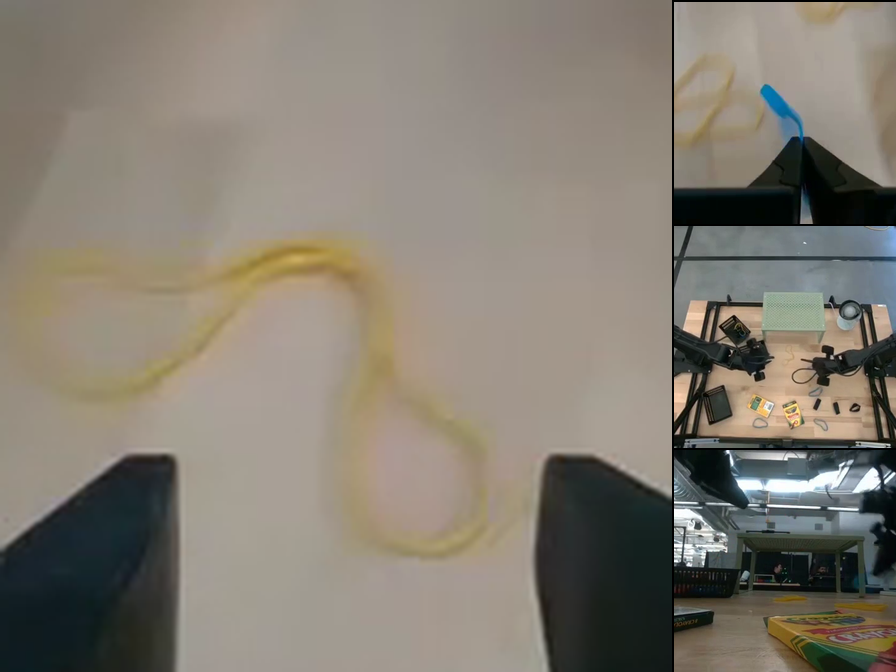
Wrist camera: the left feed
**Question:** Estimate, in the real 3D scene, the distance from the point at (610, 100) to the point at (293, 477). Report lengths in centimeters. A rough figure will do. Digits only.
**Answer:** 12

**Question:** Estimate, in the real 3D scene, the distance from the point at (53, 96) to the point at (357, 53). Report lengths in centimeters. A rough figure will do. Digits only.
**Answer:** 8

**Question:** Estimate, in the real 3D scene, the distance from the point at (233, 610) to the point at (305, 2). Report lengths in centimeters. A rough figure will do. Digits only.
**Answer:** 16

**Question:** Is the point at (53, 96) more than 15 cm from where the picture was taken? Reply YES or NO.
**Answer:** YES

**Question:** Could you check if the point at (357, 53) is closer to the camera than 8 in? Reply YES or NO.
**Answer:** NO

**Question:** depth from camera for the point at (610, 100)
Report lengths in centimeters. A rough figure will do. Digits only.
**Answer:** 33

